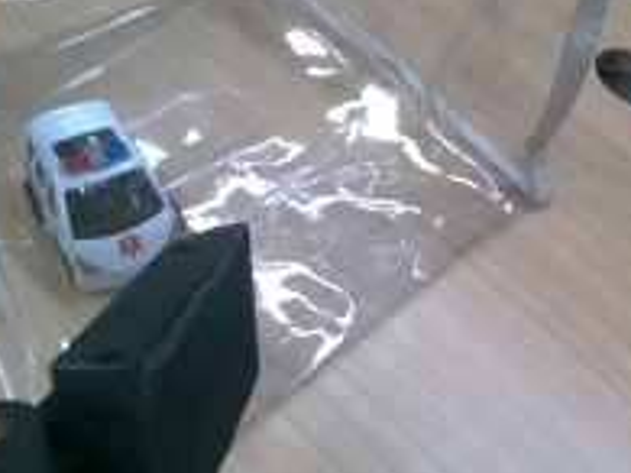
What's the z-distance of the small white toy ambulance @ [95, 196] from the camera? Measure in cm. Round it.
about 25 cm

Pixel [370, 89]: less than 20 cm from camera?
no

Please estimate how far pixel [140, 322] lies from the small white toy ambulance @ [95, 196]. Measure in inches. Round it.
about 7 in

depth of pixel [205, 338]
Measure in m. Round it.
about 0.08 m

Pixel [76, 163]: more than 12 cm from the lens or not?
yes

